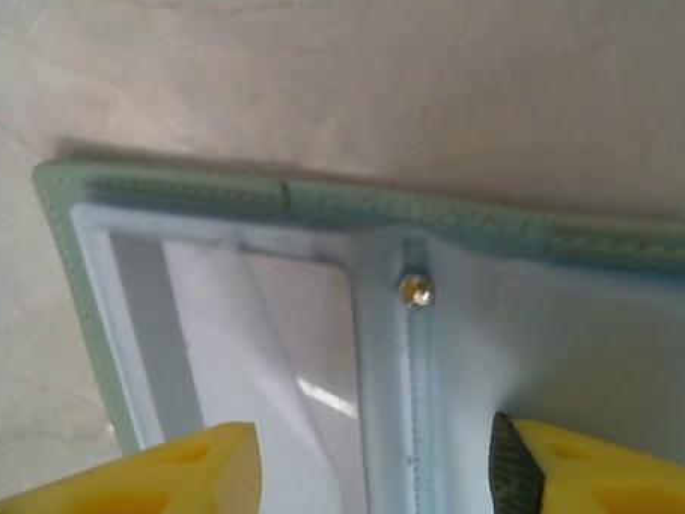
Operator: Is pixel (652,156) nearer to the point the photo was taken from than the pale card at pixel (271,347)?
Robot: Yes.
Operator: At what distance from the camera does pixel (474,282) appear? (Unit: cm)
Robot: Around 9 cm.
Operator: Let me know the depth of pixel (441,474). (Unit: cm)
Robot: Around 11 cm.
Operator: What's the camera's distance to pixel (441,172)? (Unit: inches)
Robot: Around 3 in.
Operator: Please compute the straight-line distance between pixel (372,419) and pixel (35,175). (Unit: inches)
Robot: Around 3 in.
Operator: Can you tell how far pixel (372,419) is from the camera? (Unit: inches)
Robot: Around 4 in.
